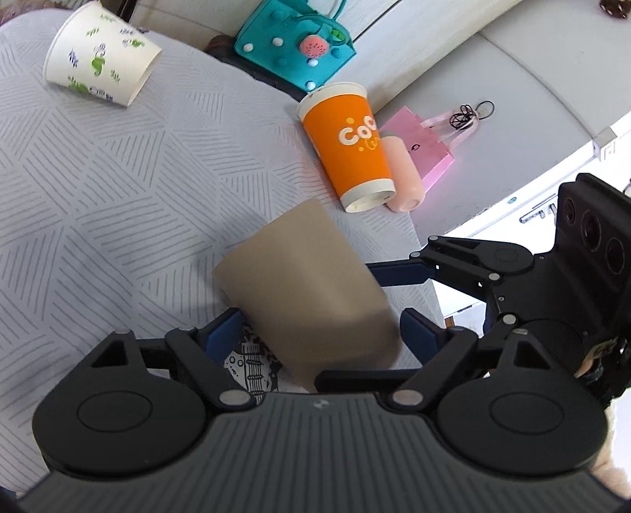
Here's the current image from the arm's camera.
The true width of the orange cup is 0.069 metres.
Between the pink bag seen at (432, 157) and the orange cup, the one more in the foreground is the orange cup.
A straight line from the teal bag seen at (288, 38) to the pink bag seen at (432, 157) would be 0.570 metres long.
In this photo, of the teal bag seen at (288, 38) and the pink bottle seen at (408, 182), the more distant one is the teal bag.
